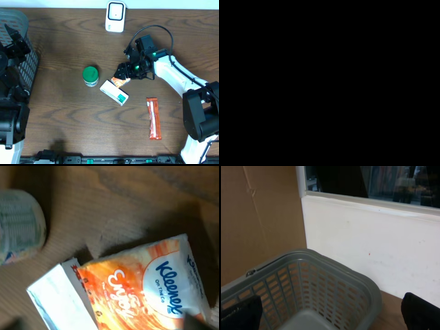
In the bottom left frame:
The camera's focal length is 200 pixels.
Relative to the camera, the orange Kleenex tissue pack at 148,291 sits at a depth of 110 millimeters.
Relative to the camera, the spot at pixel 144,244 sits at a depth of 140 millimeters.
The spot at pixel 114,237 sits 150 millimeters from the camera.
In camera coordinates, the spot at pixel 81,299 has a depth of 150 millimeters.
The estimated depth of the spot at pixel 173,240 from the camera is 104 millimeters.
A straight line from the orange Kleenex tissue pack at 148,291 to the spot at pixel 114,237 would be 55 millimeters long.
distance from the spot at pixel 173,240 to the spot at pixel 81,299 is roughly 84 millimeters
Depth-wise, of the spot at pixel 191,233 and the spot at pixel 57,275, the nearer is the spot at pixel 191,233.
